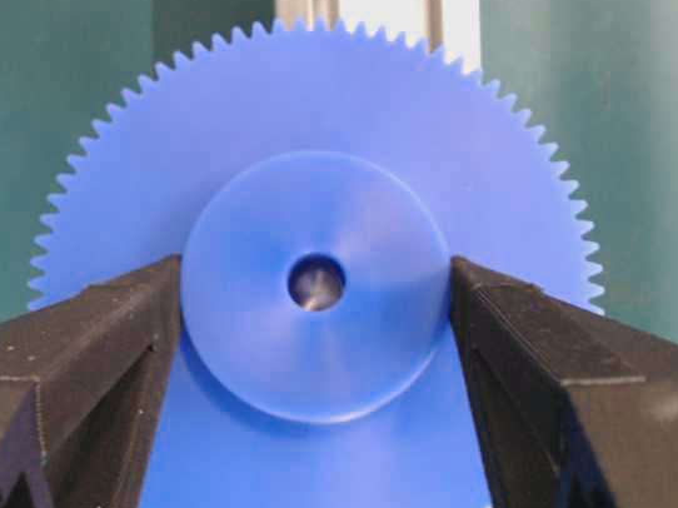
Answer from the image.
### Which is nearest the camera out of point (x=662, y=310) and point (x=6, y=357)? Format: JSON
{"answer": "point (x=6, y=357)"}

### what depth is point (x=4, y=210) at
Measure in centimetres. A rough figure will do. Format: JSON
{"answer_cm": 22}

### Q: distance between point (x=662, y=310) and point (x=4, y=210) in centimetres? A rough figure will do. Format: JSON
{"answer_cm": 19}

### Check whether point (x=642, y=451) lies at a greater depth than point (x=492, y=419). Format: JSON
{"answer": false}

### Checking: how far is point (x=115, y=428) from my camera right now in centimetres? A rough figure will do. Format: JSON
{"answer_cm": 13}

